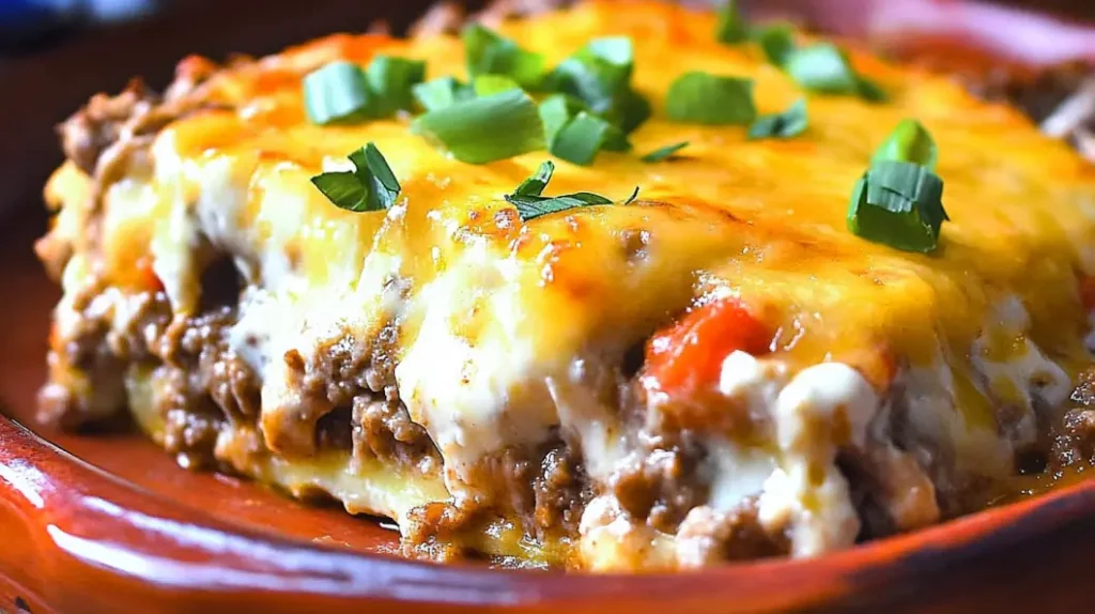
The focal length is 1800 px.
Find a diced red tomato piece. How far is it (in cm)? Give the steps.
Pixel: (703, 346)
Edges: (646, 378), (755, 318)
Span in pixels = sqrt((755 - 646)^2 + (378 - 318)^2) = 124 px
True span: about 1.2 cm
Depth = focal length * true span / span in pixels = 1800 * 1.2 / 124 = 17.4 cm
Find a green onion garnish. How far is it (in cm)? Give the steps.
Pixel: (551, 203)
Edges: (506, 195), (636, 197)
Span in pixels = sqrt((636 - 506)^2 + (197 - 195)^2) = 130 px
True span: about 1.3 cm
Depth = focal length * true span / span in pixels = 1800 * 1.3 / 130 = 18.0 cm
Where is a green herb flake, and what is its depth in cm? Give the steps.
Pixel: (486, 127)
Edges: (412, 129), (542, 125)
Span in pixels = sqrt((542 - 412)^2 + (129 - 125)^2) = 130 px
True span: about 1.4 cm
Depth = focal length * true span / span in pixels = 1800 * 1.4 / 130 = 19.4 cm
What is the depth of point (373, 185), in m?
0.187
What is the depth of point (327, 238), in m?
0.189
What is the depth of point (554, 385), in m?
0.172
